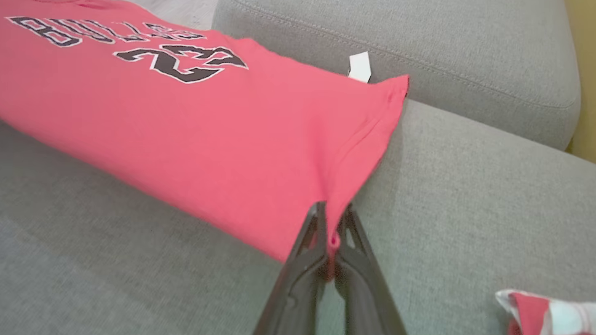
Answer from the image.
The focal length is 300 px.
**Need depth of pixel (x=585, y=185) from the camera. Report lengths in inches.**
That's 10 in.

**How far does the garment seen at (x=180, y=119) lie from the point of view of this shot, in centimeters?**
Maybe 20 cm.

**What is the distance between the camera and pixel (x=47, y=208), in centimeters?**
That's 20 cm.

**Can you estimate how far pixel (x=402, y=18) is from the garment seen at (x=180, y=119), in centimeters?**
approx 36 cm

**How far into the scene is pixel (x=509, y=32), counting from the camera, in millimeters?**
I'd estimate 431 mm.

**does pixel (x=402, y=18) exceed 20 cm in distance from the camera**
yes

